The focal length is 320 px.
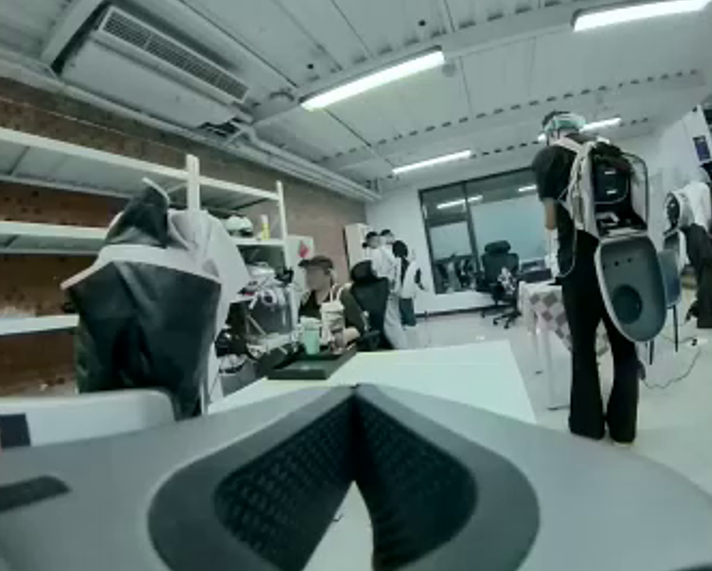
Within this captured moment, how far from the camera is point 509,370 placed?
809mm

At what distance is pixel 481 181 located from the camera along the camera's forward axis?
15.008ft

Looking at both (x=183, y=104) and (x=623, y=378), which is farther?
(x=183, y=104)

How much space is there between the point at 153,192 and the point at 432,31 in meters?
2.822

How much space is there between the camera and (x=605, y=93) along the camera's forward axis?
10.125 feet

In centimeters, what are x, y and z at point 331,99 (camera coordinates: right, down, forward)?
(-20.8, -149.5, 233.7)

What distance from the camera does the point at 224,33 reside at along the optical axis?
63.11 inches

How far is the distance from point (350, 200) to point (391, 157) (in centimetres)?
120.4

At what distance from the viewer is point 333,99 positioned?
2.339m

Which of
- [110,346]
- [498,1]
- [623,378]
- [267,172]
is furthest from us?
[267,172]

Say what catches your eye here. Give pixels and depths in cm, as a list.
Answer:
- umbrella (142,301): 13.5 cm
- table (429,374): 91.8 cm

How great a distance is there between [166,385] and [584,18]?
9.040 ft

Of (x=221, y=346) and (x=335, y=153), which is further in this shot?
(x=335, y=153)

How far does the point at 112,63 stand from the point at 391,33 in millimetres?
2052

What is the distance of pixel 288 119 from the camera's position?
3.270 m

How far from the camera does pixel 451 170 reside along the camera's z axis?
15.436 feet

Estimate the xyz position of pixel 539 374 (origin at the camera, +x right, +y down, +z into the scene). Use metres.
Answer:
(1.480, 0.763, 2.435)

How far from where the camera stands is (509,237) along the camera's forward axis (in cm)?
456.2
